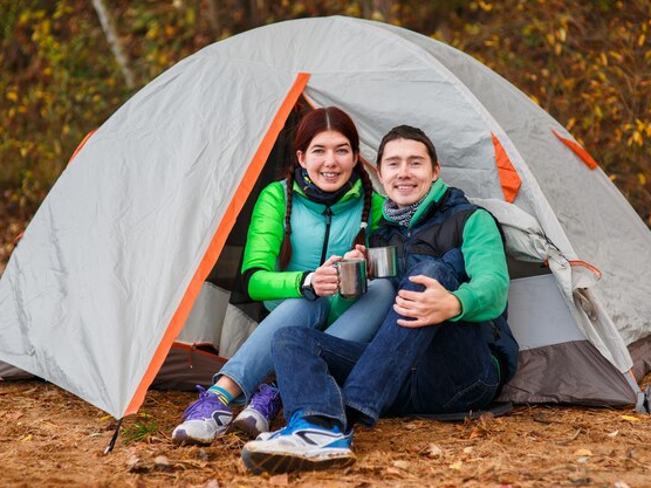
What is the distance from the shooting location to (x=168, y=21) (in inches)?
420

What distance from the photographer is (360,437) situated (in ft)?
11.3

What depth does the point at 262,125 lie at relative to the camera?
3987 mm

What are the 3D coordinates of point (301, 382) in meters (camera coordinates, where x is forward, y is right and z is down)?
(3.08, -0.08, 0.47)

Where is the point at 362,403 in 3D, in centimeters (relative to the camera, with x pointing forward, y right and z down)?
(308, 13, 55)

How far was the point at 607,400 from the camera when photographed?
12.1 feet

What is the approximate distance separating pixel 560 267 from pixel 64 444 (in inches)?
82.8

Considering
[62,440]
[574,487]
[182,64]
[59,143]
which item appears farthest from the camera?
[59,143]

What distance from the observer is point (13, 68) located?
11.3 meters

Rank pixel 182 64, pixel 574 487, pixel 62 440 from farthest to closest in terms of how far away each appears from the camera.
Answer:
pixel 182 64 → pixel 62 440 → pixel 574 487

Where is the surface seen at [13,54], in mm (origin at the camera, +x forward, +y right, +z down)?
(11106, -3844, -2337)

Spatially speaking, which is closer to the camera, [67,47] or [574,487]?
[574,487]

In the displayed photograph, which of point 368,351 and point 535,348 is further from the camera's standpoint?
point 535,348

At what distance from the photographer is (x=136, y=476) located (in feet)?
10.0

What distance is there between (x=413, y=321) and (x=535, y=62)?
5763 mm

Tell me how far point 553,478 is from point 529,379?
1.03 meters

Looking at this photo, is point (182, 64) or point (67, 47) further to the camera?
point (67, 47)

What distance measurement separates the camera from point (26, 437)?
3644mm

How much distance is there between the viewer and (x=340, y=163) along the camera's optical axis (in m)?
3.80

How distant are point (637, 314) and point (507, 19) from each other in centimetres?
529

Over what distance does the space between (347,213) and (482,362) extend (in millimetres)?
934

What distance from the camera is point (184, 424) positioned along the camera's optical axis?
130 inches

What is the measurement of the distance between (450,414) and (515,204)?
999 millimetres
